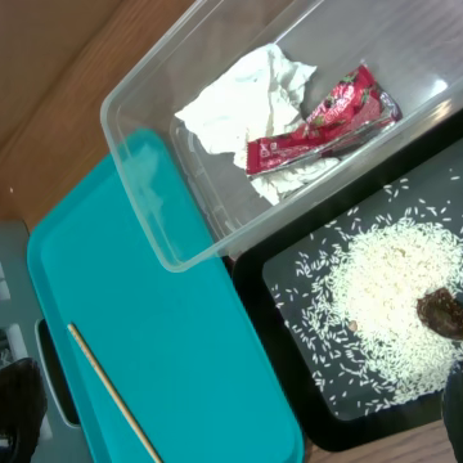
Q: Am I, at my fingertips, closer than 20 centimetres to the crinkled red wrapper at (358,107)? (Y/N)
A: N
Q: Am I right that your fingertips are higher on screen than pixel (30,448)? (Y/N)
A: Y
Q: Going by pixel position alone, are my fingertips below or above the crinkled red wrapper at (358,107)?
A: below
